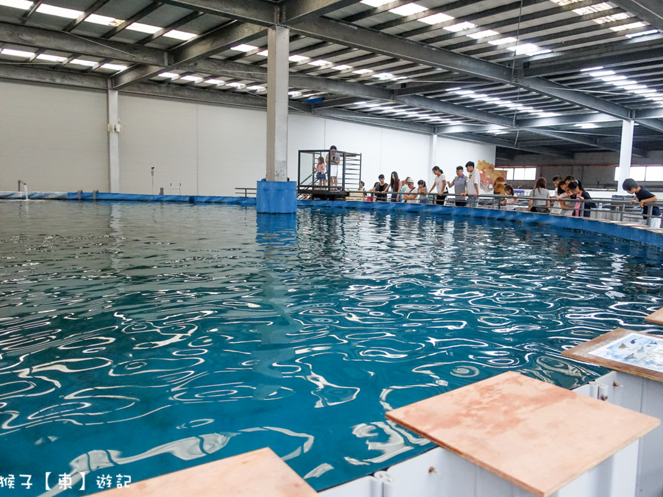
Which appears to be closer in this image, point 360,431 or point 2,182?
point 360,431

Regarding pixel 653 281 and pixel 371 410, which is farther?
pixel 653 281

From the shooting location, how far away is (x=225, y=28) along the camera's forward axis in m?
14.6

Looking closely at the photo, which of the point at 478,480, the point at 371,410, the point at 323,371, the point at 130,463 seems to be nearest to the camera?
the point at 478,480

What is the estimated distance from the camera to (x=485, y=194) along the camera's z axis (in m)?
14.8

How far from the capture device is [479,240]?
9.16 m

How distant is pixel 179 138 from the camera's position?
23.2 m

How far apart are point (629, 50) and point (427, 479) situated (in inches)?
616

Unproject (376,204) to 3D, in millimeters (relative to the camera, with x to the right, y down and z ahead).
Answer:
(1780, -1712, 19047)

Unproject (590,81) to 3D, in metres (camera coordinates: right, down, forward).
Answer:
(9.16, -5.92, 16.98)

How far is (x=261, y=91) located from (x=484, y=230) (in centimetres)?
1553

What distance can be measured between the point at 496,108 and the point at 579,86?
6.07 m

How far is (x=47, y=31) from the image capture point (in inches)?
603

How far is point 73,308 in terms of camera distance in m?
3.72

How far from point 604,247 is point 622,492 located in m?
8.48

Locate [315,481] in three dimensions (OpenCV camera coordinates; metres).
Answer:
(-0.06, 0.82, 1.72)

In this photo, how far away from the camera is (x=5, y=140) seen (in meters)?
19.3

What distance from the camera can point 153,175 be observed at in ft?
74.5

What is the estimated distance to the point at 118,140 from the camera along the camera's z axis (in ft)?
70.8

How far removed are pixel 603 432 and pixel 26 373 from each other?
2.62 metres

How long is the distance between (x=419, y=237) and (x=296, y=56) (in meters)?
10.2

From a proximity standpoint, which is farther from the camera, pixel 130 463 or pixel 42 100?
pixel 42 100

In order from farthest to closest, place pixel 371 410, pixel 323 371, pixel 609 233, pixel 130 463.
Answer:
pixel 609 233
pixel 323 371
pixel 371 410
pixel 130 463
